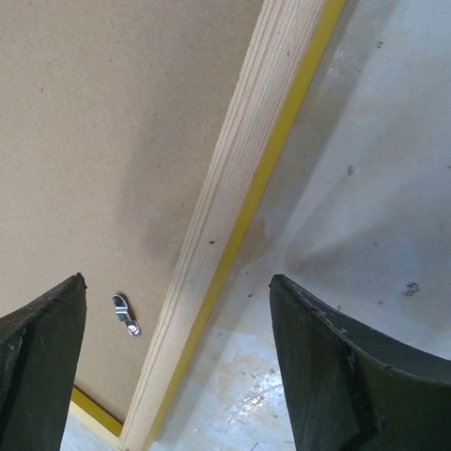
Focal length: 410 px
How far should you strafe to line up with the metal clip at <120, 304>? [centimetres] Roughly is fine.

left 3cm

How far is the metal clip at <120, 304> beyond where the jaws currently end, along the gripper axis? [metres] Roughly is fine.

0.02m

